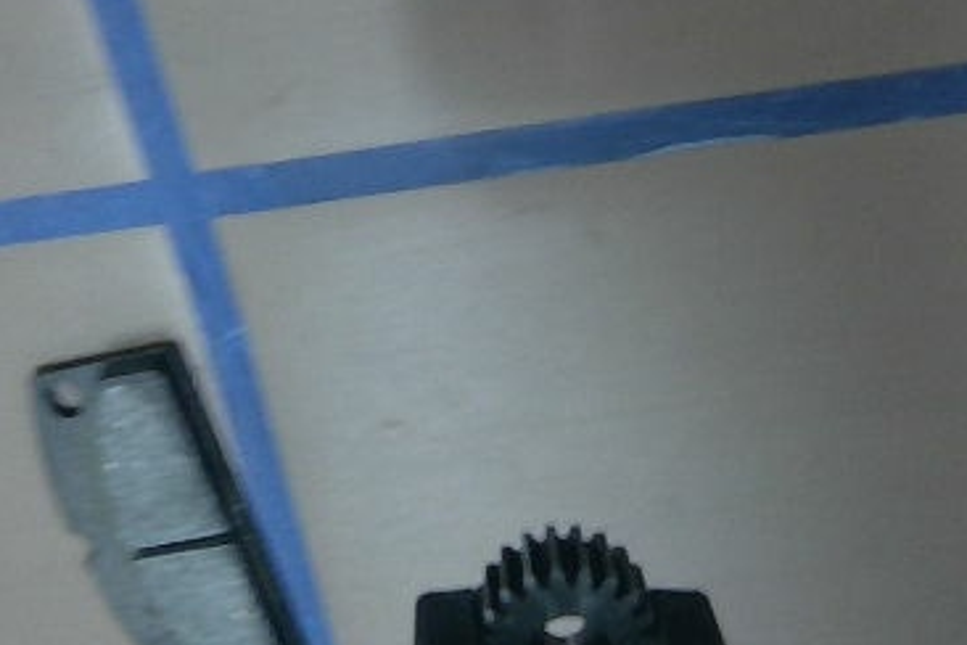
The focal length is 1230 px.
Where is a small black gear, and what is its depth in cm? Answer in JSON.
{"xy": [569, 611], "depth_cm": 14.5}
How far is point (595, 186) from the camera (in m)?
0.247
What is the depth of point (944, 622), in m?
0.283
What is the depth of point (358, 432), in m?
0.272
